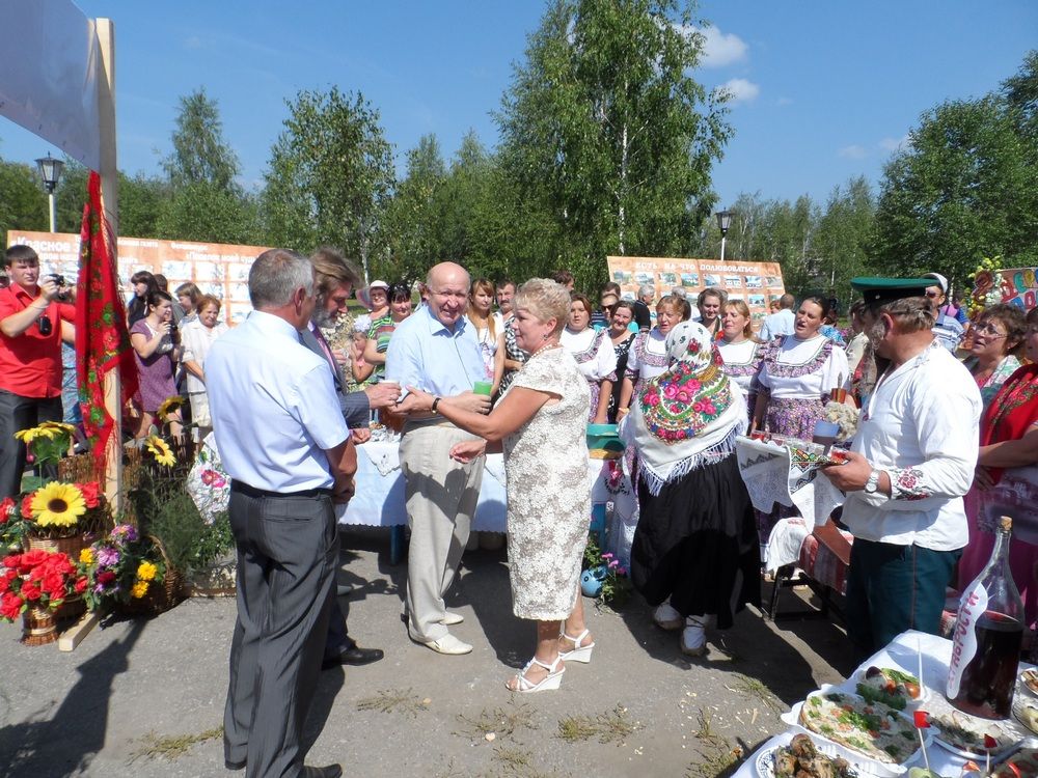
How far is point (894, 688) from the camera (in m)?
1.666
